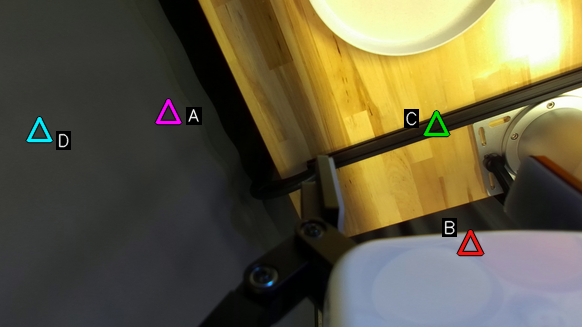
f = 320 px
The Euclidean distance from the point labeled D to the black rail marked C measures 18.4 inches.
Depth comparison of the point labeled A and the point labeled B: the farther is the point labeled A.
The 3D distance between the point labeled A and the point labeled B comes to 18.4 inches.
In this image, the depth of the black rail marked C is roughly 17.7 inches.
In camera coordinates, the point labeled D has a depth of 12.1 inches.
